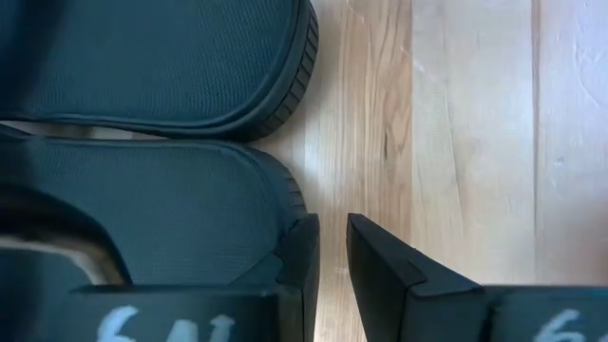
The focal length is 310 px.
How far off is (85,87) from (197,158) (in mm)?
63

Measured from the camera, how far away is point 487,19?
0.12m

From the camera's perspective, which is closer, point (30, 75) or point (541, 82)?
point (541, 82)

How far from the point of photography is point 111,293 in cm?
3.5

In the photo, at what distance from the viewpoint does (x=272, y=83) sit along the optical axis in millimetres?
109

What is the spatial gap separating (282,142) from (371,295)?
7.6 cm

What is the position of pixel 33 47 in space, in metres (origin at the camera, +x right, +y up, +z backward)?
(-0.124, 0.058, -0.139)

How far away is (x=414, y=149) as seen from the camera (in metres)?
0.12

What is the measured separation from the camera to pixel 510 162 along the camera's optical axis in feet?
0.37

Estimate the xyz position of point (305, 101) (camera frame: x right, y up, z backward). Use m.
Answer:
(0.000, 0.031, -0.133)

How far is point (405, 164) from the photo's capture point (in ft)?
0.40

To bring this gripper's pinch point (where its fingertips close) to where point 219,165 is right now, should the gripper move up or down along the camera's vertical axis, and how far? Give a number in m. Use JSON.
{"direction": "up", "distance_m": 0.022}

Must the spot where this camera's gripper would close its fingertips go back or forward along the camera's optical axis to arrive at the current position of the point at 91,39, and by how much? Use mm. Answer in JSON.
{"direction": "forward", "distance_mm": 22}

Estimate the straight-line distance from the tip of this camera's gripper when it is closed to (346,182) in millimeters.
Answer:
24

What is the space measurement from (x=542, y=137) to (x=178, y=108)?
0.14 meters

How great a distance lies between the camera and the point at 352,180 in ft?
0.41

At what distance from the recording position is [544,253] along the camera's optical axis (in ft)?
0.36

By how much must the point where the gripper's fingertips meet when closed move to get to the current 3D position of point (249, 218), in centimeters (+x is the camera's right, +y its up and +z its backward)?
(-3.0, 0.3, 0.1)

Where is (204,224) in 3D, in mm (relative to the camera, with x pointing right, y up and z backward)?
(-37, -19, -113)

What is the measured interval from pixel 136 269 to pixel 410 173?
0.12m

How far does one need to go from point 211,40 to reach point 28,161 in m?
0.10

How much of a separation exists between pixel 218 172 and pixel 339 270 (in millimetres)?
61

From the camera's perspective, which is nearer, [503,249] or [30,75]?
[503,249]

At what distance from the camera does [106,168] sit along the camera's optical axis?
0.409ft
